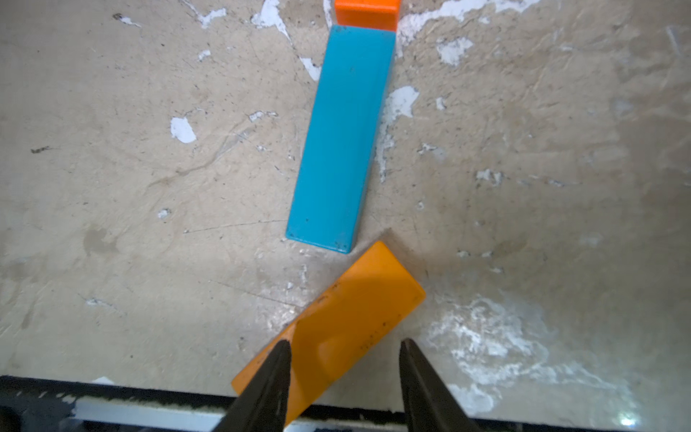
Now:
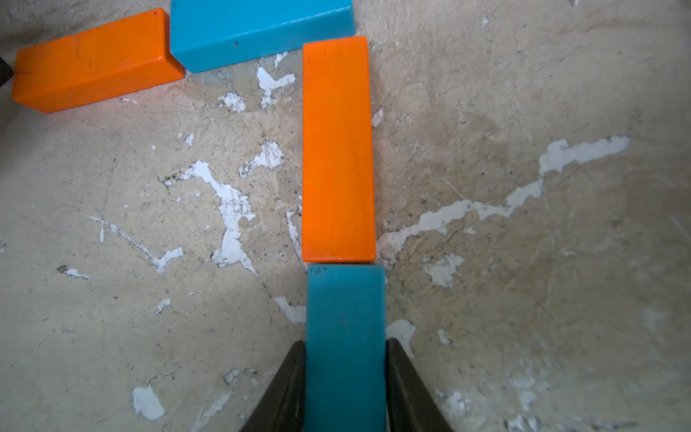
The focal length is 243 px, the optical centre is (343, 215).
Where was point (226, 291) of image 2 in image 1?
[260, 49]
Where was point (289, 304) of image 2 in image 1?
[313, 64]
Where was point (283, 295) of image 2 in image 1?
[309, 57]
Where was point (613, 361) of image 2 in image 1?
[577, 138]
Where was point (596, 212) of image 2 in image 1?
[602, 16]
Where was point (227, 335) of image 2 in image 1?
[256, 84]
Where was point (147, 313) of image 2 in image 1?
[189, 60]
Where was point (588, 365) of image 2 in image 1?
[556, 139]
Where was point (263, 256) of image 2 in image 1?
[297, 23]
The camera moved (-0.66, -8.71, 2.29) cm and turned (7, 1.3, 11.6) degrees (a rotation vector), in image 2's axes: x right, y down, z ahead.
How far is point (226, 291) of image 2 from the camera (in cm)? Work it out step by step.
Same point in image 1: (260, 49)
Lens distortion: small, but non-square pixels can throw off triangulation
Depth by eye ~ 11.1 cm
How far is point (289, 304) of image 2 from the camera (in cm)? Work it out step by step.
Same point in image 1: (313, 64)
Lens distortion: small, but non-square pixels can throw off triangulation
Depth by eye ~ 10.7 cm
